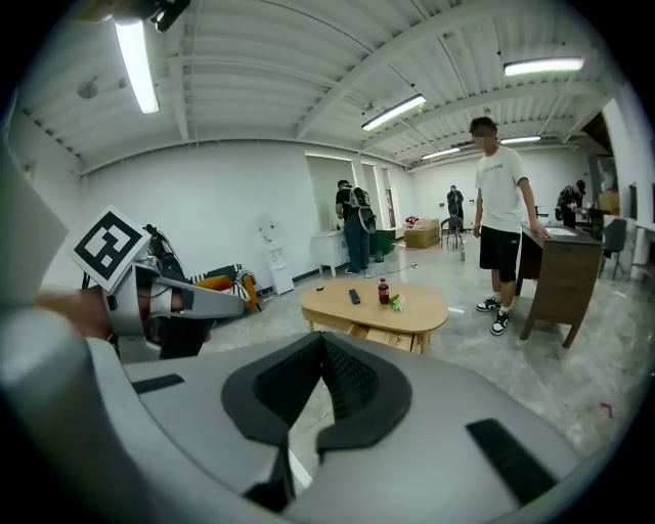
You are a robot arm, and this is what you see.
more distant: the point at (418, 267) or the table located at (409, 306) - The point at (418, 267).
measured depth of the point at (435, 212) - 496 cm.
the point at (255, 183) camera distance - 239 cm.
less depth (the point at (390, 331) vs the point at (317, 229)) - The point at (390, 331).
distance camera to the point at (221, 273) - 212 cm.
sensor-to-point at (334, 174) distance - 349 cm.
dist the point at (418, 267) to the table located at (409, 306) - 201 cm.
